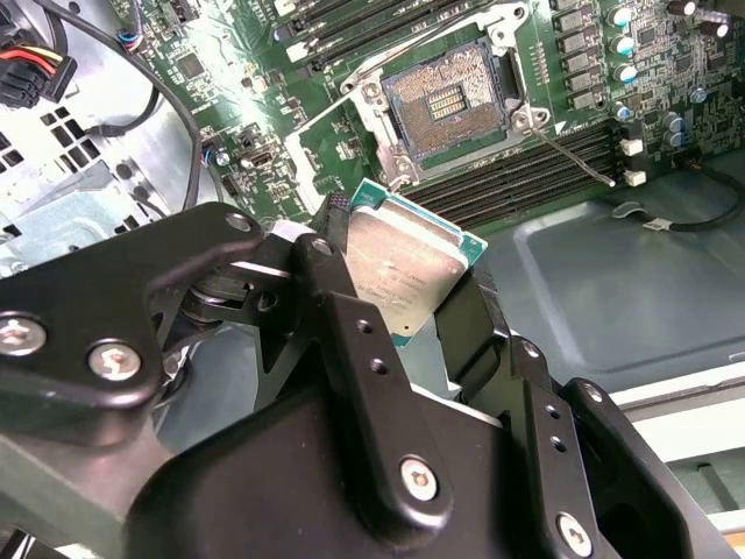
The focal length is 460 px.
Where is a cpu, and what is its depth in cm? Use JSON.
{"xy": [402, 274], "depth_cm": 14.9}
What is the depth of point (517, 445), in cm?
8.7
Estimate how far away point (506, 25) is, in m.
0.23
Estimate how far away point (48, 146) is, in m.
0.25
